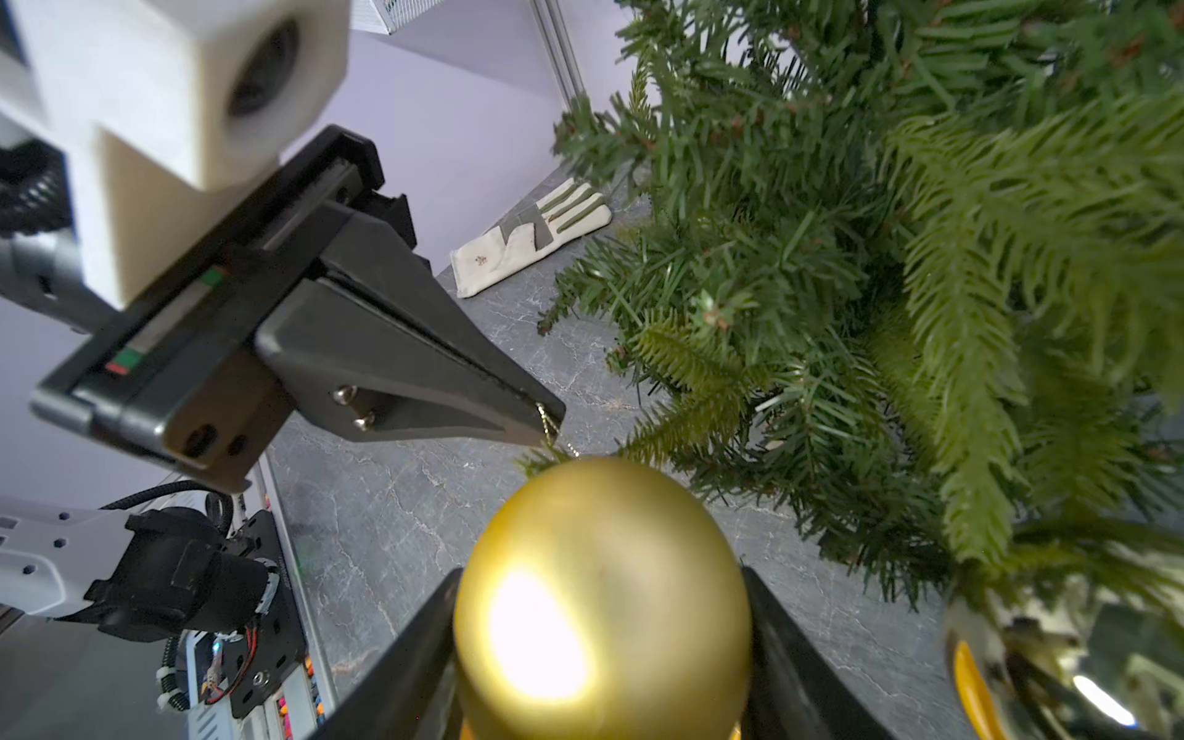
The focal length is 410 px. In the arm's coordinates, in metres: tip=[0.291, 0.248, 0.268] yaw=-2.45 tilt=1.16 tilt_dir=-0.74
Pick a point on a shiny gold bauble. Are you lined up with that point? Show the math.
Shiny gold bauble: pixel (602, 623)
Spot straight below the gripper: (597, 596)
Error right in the image ≈ 0.010 m
Error up in the image ≈ -0.010 m
Image right, in the arm's axes = (cos(yaw), sin(yaw)) = (cos(-2.45), sin(-2.45)) = (-0.770, -0.638)
Image up, in the arm's axes = (-sin(yaw), cos(yaw)) = (0.638, -0.770)
Move = error right × image right + error up × image up = 0.010 × (-0.770, -0.638) + (-0.010) × (0.638, -0.770) = (-0.014, 0.001) m
New position = tip + move = (0.291, 0.248) + (-0.014, 0.001) = (0.277, 0.249) m
Length of the move = √((-0.014)² + 0.001²) = 0.014 m
Lined up (within 0.02 m)? 0.014 < 0.02, so yes
